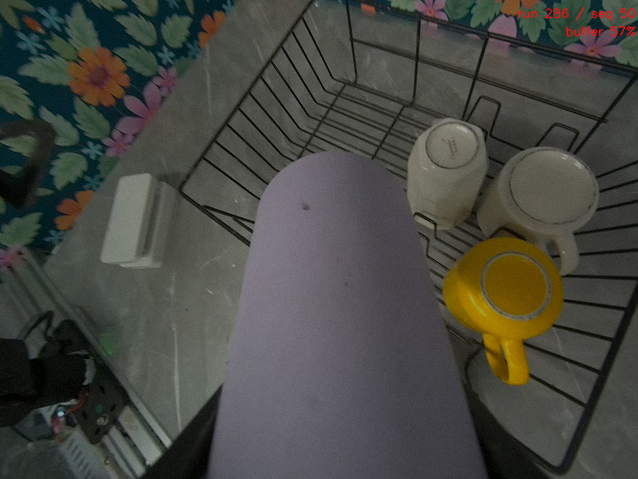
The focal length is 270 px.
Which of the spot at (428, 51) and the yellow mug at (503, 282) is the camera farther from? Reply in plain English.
It's the spot at (428, 51).

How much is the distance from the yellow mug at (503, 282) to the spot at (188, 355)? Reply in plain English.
Somewhere around 42.5 cm.

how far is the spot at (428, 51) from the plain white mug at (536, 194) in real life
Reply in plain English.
About 32.7 cm.

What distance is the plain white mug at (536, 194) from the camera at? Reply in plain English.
Roughly 22.9 cm from the viewpoint.

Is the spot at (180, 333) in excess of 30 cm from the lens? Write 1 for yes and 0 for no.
1

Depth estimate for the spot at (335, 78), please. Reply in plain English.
I'd estimate 47.1 cm.

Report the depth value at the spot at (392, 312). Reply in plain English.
About 6.9 cm.

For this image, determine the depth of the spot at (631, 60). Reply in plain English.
The spot at (631, 60) sits about 31.9 cm away.

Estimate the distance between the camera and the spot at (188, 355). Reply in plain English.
That's 42.4 cm.

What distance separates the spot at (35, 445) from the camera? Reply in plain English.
Depth: 45.7 cm.

